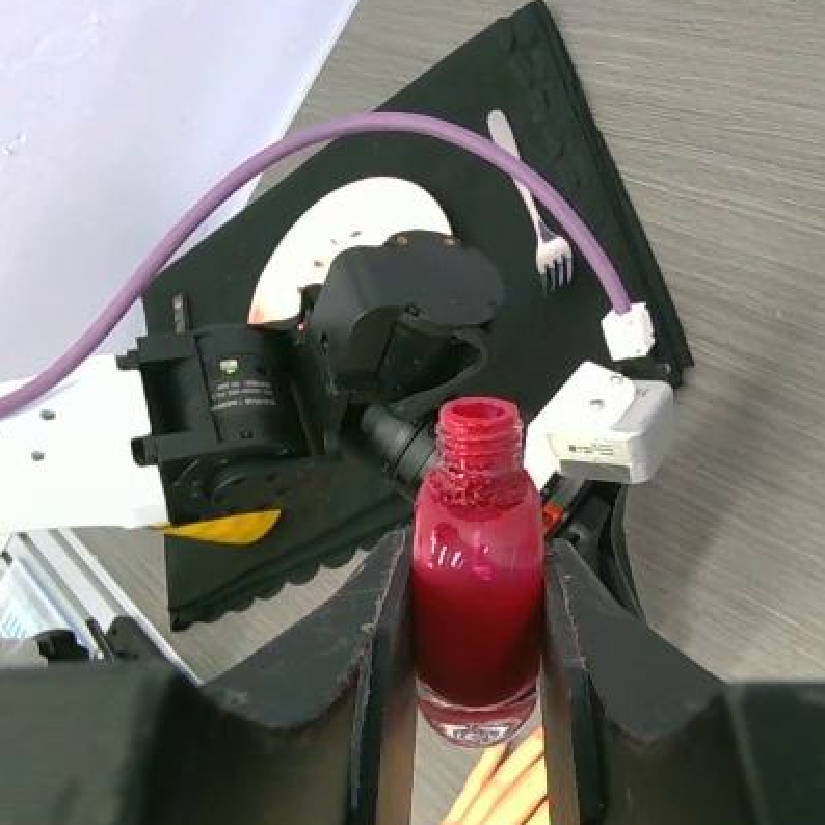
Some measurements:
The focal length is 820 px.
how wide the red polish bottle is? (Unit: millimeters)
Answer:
About 19 mm
